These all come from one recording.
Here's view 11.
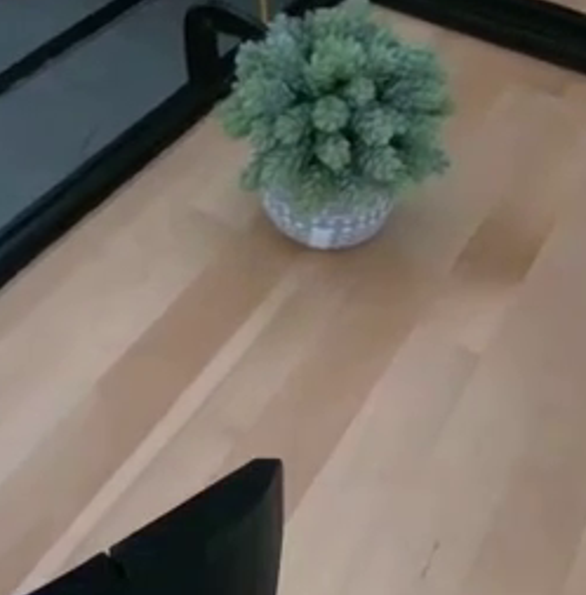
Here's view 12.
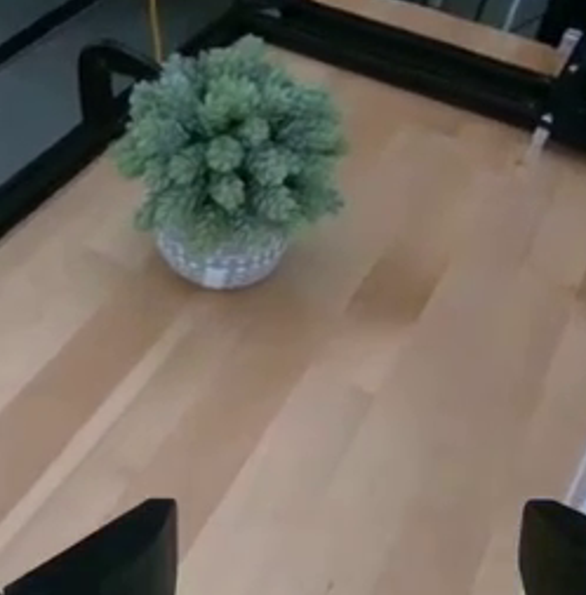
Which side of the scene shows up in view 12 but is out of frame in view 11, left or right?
right

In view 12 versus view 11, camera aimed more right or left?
right

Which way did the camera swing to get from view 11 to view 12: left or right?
right

